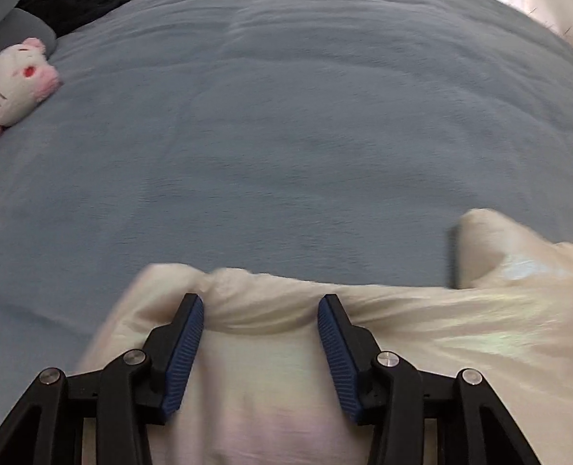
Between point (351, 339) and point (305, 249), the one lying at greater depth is point (305, 249).
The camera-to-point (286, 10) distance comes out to 15 inches.
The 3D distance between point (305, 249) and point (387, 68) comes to 9 inches.
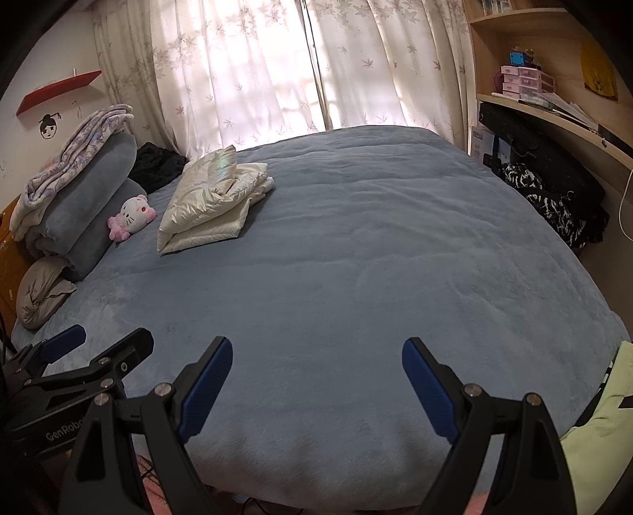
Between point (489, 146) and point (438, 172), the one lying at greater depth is point (489, 146).
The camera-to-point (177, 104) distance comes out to 42 inches.
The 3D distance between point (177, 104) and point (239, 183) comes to 47 inches.
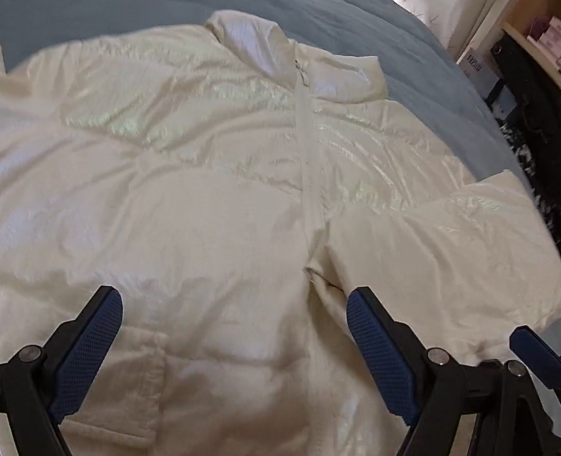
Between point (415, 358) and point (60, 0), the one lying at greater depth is point (60, 0).
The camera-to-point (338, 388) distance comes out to 7 inches.
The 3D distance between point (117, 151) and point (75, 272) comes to 4 inches.
